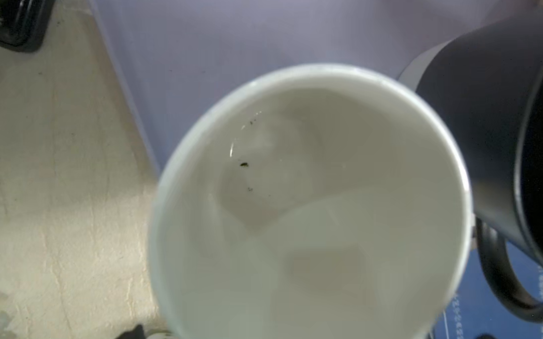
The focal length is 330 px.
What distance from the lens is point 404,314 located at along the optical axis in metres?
0.094

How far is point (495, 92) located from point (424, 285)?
0.058 metres

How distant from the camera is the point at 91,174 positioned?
0.591ft

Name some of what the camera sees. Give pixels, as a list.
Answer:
- light blue cup [311,226]

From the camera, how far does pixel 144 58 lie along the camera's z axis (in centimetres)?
16.6

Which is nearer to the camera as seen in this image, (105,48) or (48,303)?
(105,48)

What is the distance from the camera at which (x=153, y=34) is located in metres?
0.163

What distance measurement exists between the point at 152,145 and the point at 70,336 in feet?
0.380

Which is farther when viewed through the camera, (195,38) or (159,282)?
(195,38)

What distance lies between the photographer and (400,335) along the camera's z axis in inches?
3.58

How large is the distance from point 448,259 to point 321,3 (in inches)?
5.16

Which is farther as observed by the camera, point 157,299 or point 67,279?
point 67,279

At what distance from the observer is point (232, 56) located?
0.553ft

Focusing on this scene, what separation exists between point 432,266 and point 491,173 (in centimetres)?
3.3

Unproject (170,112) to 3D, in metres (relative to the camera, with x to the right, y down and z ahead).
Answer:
(-0.049, -0.027, 0.172)

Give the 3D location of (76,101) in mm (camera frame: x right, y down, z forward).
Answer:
(-92, -31, 171)

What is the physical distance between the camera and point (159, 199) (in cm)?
7.5

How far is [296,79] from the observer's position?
0.073 m
